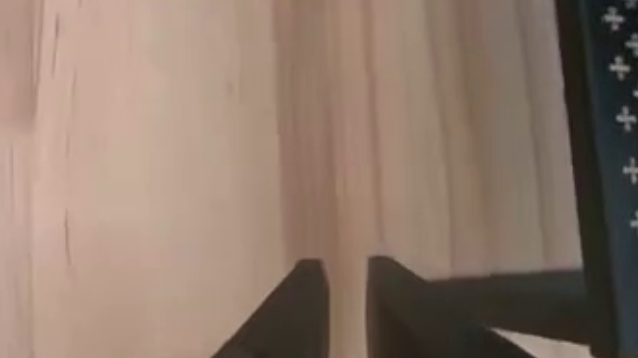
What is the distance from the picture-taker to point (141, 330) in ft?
0.883

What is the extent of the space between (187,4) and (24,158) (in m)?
0.104

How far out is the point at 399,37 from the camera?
331 millimetres

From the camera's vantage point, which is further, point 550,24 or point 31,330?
point 550,24

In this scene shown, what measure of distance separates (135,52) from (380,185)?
0.441 ft

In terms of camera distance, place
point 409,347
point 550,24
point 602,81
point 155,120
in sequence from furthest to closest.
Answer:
point 550,24 > point 155,120 > point 602,81 > point 409,347

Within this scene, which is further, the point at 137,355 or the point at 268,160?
the point at 268,160

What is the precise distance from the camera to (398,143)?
322 mm

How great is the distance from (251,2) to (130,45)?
0.064 meters

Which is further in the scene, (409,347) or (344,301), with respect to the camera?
(344,301)

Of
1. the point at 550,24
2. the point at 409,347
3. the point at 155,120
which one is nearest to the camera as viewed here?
the point at 409,347

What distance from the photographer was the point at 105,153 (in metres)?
0.274

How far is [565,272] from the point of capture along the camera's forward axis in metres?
0.343

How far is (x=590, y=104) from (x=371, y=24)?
15.6cm

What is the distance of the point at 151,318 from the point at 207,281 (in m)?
0.029

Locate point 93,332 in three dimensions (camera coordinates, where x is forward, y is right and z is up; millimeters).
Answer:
(263, -97, -66)

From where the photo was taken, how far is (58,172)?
267 millimetres

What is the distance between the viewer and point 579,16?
0.197m

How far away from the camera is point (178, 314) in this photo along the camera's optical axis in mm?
275

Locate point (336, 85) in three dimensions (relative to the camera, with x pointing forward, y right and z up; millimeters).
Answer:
(316, 8, 47)

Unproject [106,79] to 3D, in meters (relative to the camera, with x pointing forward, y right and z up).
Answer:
(0.279, -0.097, 0.045)

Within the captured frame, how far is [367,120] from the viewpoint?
12.52 inches

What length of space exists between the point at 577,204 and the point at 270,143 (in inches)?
5.84
